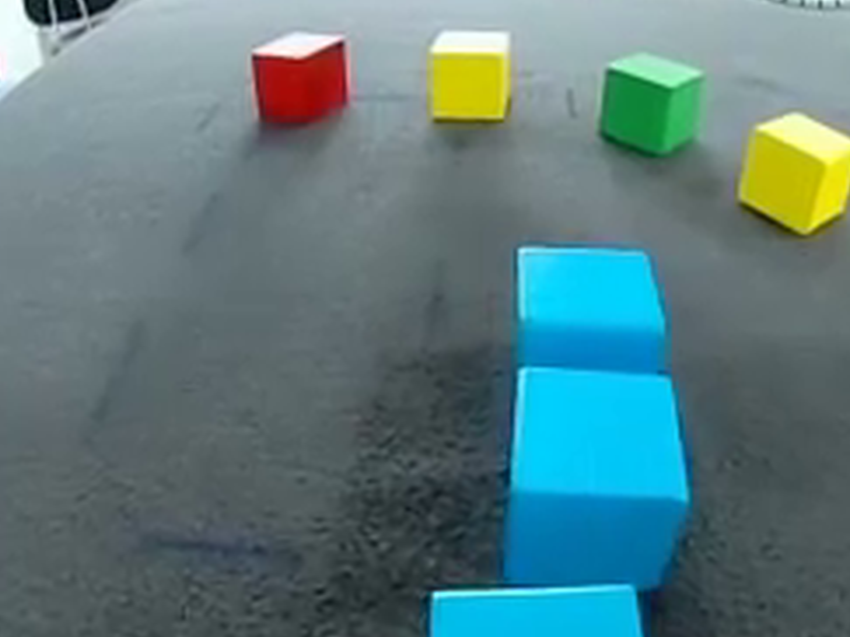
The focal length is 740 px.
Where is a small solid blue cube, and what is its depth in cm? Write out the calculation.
Pixel: (592, 316)
Opposite edges: (520, 307), (664, 312)
Size in the image = sqrt((664 - 520)^2 + (312 - 307)^2) = 144 px
True size: about 3.0 cm
Depth = focal length * true size / size in the image = 740 * 3.0 / 144 = 15.4 cm
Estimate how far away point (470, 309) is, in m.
0.20
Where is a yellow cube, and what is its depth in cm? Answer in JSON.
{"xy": [802, 166], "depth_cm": 22.7}
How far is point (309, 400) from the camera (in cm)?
17.1
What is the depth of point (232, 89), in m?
0.31
